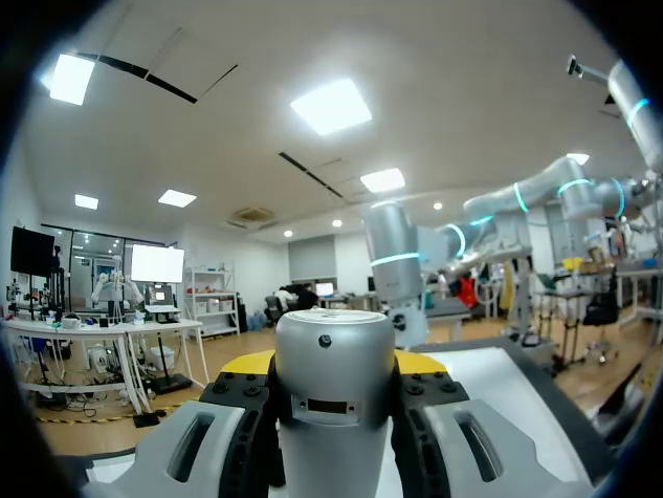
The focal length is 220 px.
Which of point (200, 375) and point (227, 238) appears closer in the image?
point (200, 375)

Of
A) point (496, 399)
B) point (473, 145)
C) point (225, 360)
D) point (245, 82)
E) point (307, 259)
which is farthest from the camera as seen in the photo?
point (307, 259)

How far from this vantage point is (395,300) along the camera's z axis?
39.9cm

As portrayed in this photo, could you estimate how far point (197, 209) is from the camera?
3669mm

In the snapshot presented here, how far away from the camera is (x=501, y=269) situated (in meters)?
3.99

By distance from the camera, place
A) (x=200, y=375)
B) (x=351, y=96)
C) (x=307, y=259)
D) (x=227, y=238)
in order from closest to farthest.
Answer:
(x=351, y=96) → (x=200, y=375) → (x=227, y=238) → (x=307, y=259)

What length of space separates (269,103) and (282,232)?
12.474 ft

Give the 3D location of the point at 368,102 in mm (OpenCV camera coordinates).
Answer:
(335, -1399, 1758)

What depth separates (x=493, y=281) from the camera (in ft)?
13.12

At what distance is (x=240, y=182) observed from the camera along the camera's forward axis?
307.1 centimetres

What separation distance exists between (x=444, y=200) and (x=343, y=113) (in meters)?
3.06

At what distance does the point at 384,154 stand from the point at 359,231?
8.857 feet

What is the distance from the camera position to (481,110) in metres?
1.62

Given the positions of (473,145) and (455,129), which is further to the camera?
(473,145)

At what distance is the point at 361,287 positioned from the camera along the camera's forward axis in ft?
16.46

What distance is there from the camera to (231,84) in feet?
4.35

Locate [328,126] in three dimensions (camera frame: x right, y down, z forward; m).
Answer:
(-0.039, -1.238, 1.999)

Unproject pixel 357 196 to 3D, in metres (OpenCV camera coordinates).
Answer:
(0.481, -0.973, 4.025)

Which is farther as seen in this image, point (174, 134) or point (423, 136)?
point (423, 136)

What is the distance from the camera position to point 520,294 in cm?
159.8

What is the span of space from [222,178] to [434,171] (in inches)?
125.42

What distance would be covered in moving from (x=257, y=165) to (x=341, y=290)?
137.35 inches

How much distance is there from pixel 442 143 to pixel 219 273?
16.050 ft
